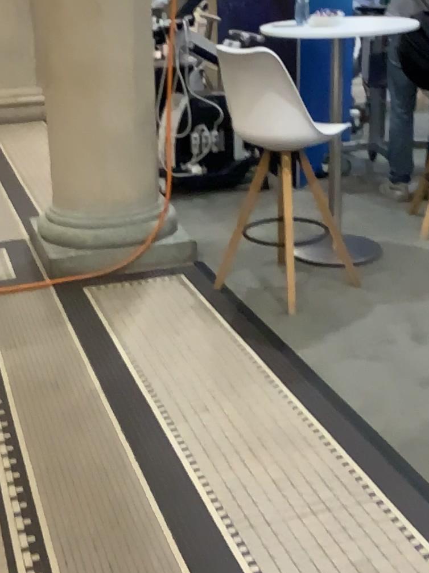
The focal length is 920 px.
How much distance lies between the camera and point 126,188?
14.1 feet

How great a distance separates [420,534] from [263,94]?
184cm

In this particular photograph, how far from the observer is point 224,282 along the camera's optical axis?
13.7ft

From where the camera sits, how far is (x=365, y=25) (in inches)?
156

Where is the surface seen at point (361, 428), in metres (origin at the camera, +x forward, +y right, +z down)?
(2.93, 0.46, 0.44)

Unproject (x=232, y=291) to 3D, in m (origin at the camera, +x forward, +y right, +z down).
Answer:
(4.07, 0.08, 0.02)

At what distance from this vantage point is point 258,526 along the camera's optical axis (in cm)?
246

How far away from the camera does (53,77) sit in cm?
405

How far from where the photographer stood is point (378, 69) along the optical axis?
15.0 feet

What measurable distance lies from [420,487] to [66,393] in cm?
124

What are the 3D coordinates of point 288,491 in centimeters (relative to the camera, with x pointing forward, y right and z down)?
(261, 21, 57)

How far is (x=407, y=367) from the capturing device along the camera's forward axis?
3320 mm

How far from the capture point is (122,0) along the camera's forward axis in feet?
13.2

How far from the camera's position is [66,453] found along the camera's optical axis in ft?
9.24

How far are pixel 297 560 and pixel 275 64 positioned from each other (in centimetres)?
200
